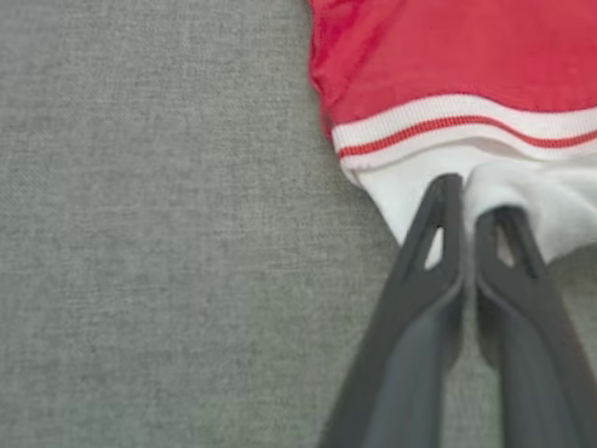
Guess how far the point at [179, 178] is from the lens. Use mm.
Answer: Somewhere near 175 mm.
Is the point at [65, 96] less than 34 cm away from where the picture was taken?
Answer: yes
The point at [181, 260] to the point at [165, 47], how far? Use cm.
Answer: 7.0 cm or so.
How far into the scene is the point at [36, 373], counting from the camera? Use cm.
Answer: About 16.1 cm.
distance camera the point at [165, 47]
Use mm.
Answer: Depth: 192 mm.
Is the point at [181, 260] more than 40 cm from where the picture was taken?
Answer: no
